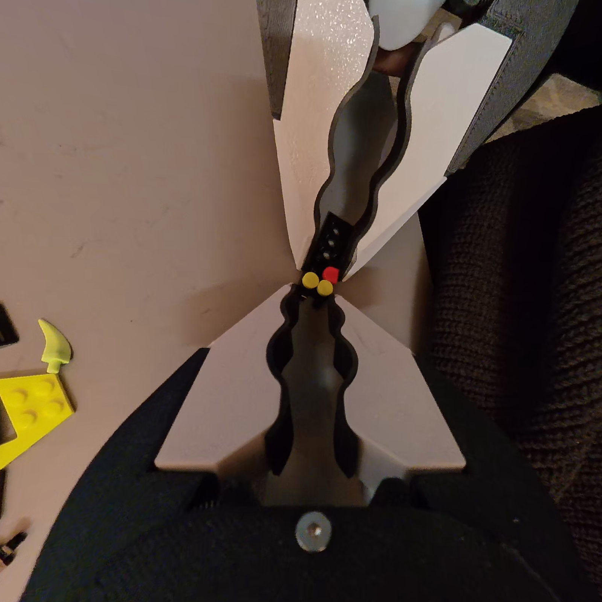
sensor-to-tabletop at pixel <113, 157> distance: 5.7 in
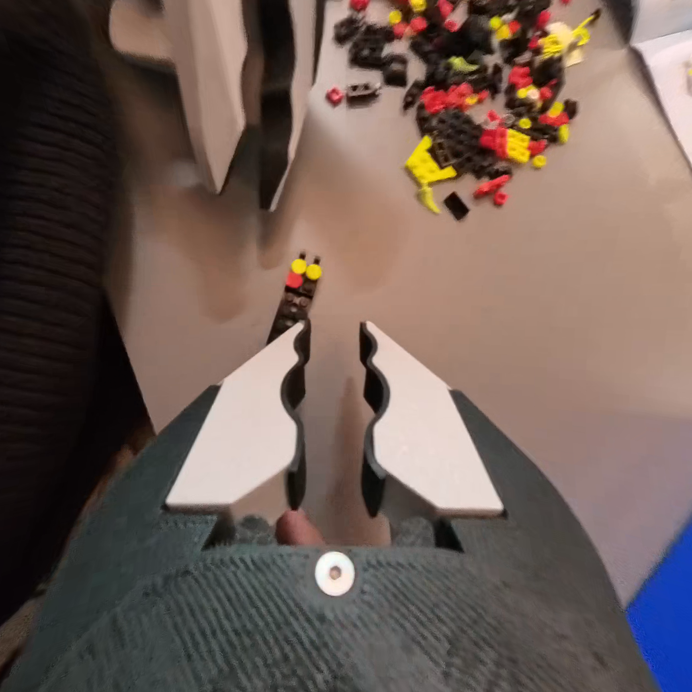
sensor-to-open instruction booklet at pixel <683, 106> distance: 10.4 in
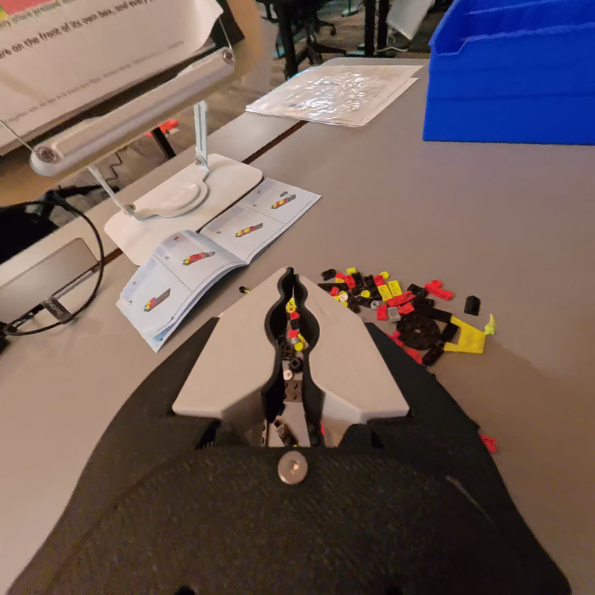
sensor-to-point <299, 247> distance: 11.2 in
